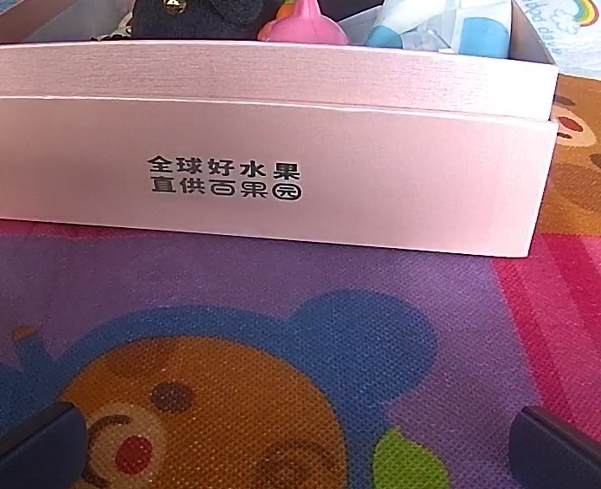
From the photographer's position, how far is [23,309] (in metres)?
0.19

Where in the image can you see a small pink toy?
[306, 24]

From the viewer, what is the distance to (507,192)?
0.19 meters

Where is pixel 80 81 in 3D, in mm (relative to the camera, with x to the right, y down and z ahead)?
(-69, -51, 191)

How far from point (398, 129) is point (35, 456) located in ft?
0.42

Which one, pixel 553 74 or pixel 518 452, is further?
pixel 553 74

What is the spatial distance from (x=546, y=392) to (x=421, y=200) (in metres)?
0.07

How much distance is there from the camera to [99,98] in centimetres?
19.1

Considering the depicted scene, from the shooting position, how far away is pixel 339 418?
157 millimetres

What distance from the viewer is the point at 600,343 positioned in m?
0.18

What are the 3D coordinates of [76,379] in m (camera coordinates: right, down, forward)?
(-0.061, 0.036, 0.166)

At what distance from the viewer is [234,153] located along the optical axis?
0.635ft

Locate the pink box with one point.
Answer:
(252, 159)

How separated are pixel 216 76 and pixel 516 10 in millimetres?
118

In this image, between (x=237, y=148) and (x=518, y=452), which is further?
(x=237, y=148)

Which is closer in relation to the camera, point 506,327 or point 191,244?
point 506,327

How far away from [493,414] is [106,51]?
15.1cm

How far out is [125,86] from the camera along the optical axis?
0.619 feet

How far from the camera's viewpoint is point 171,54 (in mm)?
179
